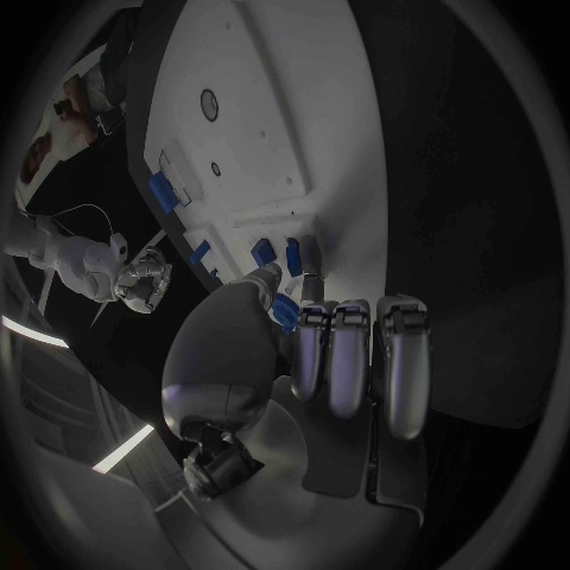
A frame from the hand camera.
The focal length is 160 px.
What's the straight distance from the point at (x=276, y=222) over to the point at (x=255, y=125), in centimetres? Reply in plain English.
I get 6.6 centimetres.
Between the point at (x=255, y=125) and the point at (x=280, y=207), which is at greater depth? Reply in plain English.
That would be the point at (x=280, y=207).
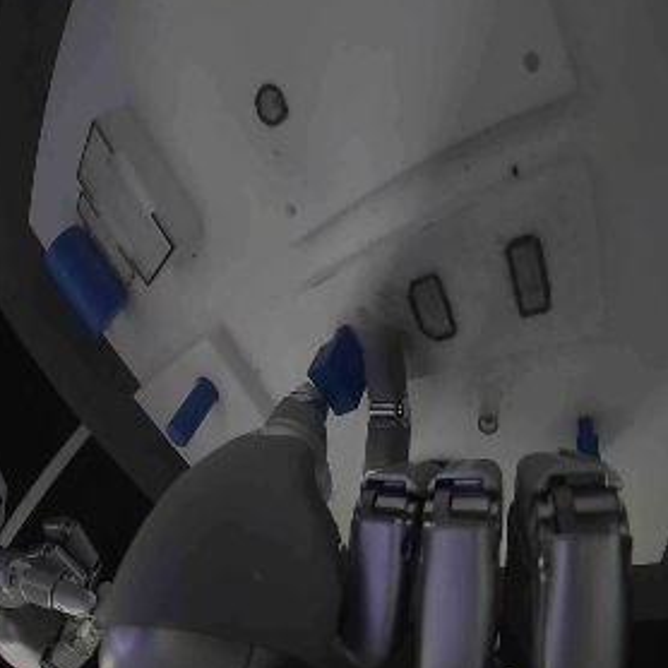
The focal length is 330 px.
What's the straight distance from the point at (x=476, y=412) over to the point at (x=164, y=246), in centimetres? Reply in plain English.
I get 16.3 centimetres.
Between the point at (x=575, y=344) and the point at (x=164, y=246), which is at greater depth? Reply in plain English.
That would be the point at (x=164, y=246).
